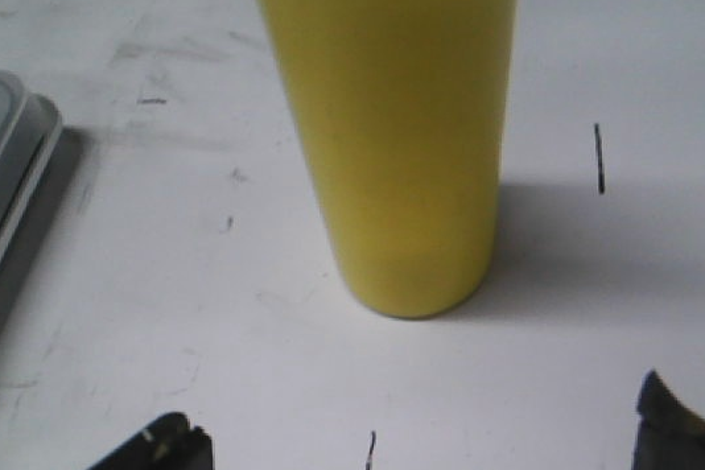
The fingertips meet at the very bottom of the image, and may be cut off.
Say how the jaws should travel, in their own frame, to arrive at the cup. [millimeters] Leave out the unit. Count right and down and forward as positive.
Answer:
-6, -65, 50
